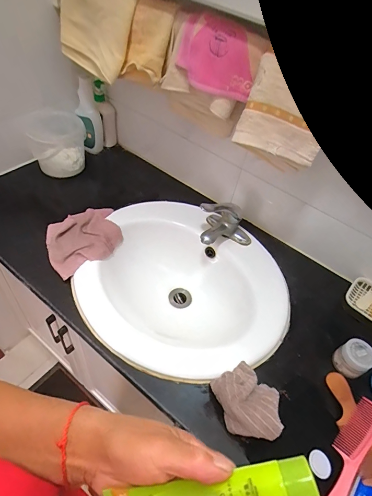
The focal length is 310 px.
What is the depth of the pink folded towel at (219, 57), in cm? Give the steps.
Edge pixels: (214, 14), (214, 95)
Physical span ~ 14.2 cm
Span in the image = 95 - 14 = 81 px
Distance from the camera = focal length * physical span / span in the image = 310 * 14.2 / 81 = 54.3 cm
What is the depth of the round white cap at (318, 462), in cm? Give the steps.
Edge pixels: (312, 450), (327, 479)
Physical span ~ 5.2 cm
Span in the image = sqrt((327 - 312)**2 + (479 - 450)**2) = 33 px
Distance from the camera = focal length * physical span / span in the image = 310 * 5.2 / 33 = 48.8 cm
